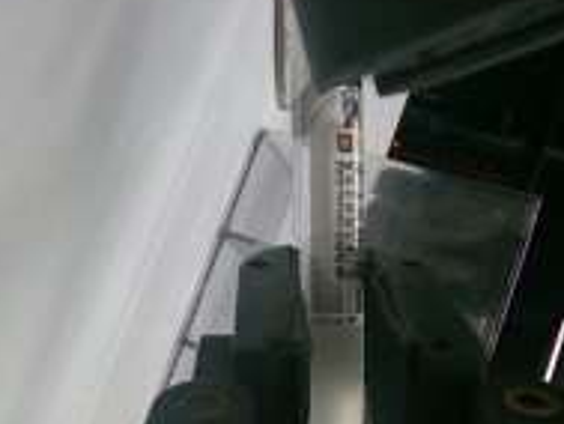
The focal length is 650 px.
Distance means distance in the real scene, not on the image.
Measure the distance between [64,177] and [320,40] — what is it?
0.083 metres

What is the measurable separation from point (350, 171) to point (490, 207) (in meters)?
0.136

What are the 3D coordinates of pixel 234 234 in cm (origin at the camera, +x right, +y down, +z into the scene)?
(-1.7, 0.8, 23.2)

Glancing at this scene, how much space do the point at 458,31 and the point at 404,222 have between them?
140 mm

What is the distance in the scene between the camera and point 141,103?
0.556ft

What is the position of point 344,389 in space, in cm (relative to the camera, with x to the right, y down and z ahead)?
(0.9, 2.4, 8.8)

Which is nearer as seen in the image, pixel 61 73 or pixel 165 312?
pixel 61 73

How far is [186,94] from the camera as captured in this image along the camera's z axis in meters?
0.188

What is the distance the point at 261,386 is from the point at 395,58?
4.4cm

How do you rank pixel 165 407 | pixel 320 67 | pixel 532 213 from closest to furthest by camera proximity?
pixel 165 407
pixel 320 67
pixel 532 213

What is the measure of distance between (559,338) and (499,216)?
1185 mm

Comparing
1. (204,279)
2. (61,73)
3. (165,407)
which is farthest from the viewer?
(204,279)

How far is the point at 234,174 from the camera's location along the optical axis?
23.2cm

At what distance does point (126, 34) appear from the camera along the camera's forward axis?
15.7 cm

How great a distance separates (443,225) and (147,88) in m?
0.103

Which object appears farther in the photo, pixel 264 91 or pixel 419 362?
pixel 264 91

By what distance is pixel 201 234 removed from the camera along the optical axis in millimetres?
221

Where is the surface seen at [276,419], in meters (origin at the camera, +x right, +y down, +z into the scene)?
(-0.001, 0.024, 0.074)

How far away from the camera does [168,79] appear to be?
0.582ft

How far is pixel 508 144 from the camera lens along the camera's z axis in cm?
137.6

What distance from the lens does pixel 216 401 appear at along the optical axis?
6.7cm

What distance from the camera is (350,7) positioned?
0.084 metres

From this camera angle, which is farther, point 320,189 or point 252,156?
point 252,156
